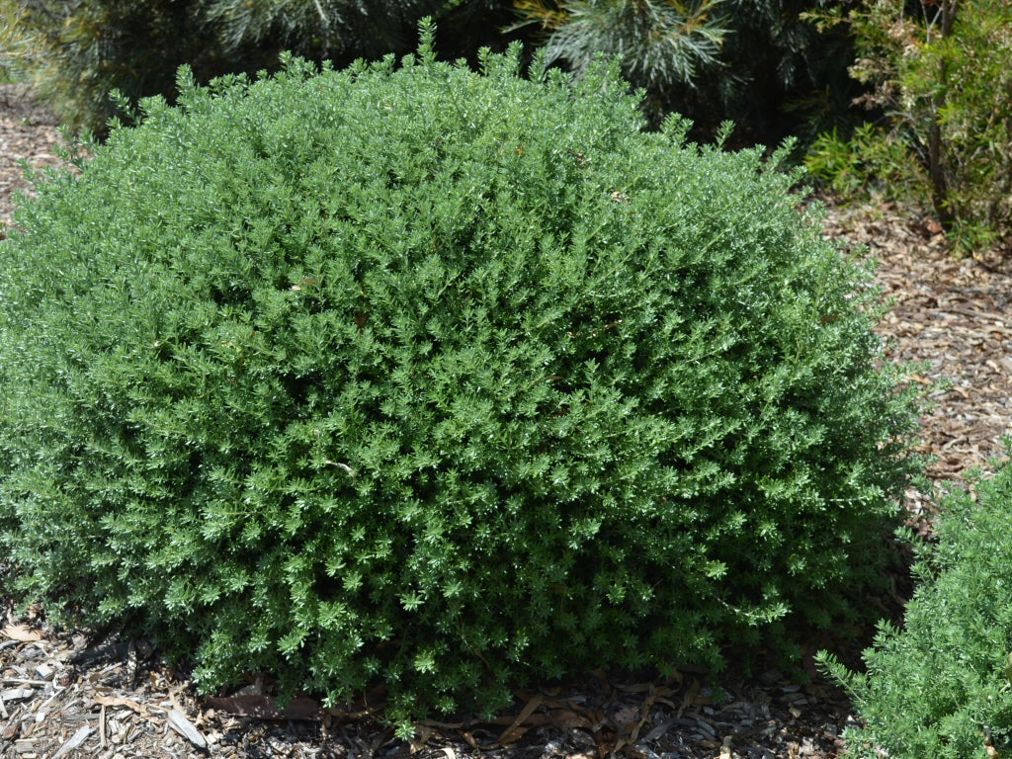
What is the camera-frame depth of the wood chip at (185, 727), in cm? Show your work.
Edge pixels: (168, 711), (206, 749)
Actual size across the view ≈ 16.8 cm
Apparent size = √((206 − 168)² + (749 − 711)²) = 54 px
Focal length ≈ 990 px
Depth = focal length × actual size ÷ apparent size = 990 × 16.8 ÷ 54 = 308.0 cm
